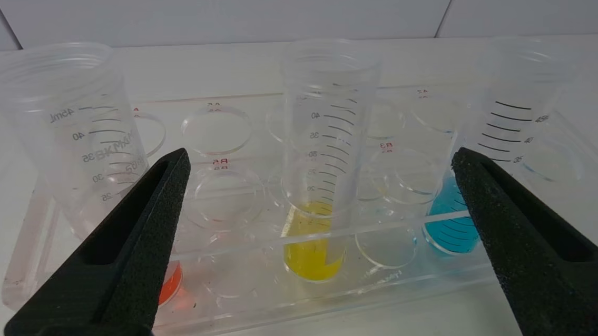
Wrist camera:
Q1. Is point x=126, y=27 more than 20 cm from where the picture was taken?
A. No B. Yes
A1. B

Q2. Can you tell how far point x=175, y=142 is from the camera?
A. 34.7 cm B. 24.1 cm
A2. B

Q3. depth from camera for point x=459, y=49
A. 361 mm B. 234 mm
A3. A

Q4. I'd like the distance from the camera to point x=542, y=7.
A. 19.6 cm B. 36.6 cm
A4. B

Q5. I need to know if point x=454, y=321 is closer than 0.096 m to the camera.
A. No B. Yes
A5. A

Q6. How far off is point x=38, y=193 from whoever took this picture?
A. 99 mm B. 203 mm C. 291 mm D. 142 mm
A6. B

